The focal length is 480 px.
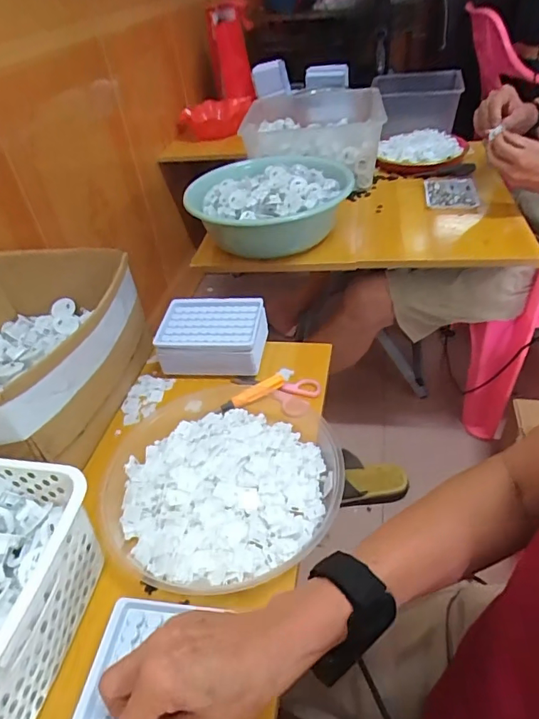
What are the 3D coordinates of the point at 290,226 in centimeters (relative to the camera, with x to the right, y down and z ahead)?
(3.4, -21.7, 78.9)

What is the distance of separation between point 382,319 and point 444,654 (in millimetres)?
656

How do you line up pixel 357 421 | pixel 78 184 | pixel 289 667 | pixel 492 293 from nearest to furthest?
pixel 289 667 < pixel 492 293 < pixel 78 184 < pixel 357 421

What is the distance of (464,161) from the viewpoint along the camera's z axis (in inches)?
42.40

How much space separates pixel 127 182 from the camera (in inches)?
46.93

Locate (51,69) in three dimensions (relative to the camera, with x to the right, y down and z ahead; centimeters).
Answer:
(-39.6, -52.7, 87.9)

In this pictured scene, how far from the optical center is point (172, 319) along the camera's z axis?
65.4cm

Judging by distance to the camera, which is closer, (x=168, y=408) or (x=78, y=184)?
(x=168, y=408)

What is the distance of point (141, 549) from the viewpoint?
0.446 m

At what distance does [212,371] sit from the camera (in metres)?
0.633

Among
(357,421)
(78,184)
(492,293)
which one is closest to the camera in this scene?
(492,293)

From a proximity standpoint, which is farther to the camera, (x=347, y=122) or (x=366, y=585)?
(x=347, y=122)

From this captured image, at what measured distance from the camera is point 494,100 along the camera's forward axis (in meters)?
0.844

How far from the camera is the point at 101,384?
555 mm

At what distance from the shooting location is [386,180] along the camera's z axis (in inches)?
42.62

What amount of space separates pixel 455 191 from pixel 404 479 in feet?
1.994

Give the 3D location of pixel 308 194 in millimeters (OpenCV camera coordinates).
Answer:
(68, -287, 842)

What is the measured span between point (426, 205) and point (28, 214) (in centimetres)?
76.0

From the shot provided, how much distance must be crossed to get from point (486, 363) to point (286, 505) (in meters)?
0.738

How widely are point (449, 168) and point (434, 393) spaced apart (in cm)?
53.0

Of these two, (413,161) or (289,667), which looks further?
(413,161)

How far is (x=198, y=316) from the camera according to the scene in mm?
650

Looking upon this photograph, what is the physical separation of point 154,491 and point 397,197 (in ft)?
2.760
